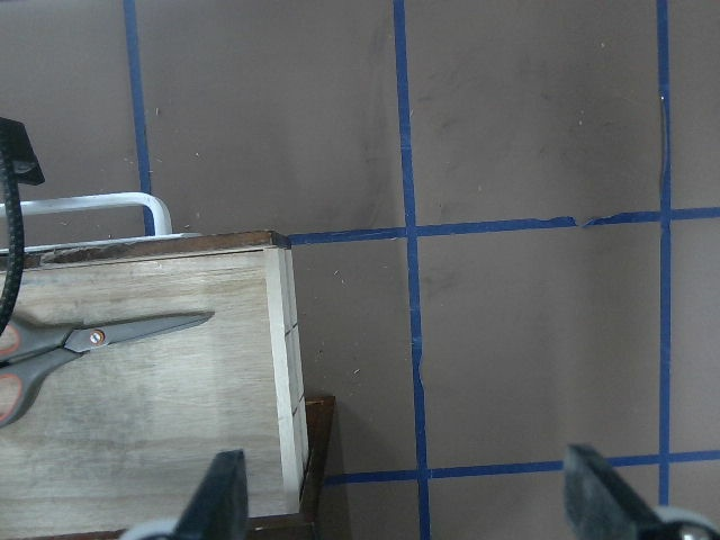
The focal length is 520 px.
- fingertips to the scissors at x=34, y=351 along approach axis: 20.5cm
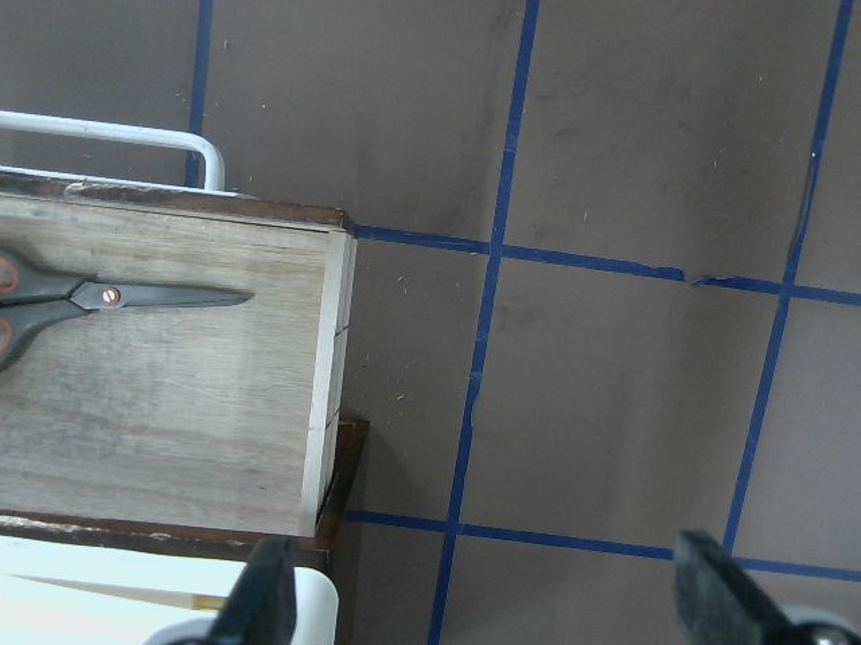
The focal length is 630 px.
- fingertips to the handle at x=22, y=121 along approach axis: 19.3cm
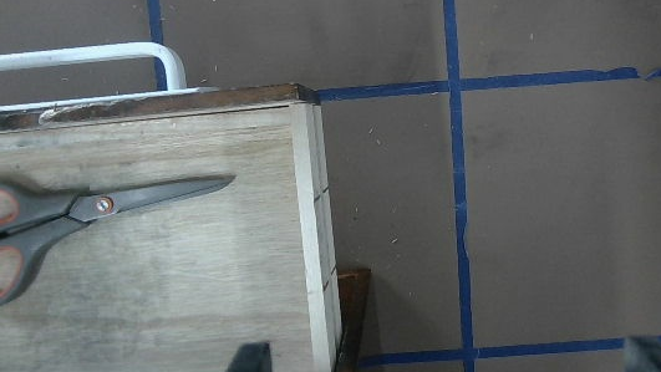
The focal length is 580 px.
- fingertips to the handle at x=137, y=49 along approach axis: 18.4cm
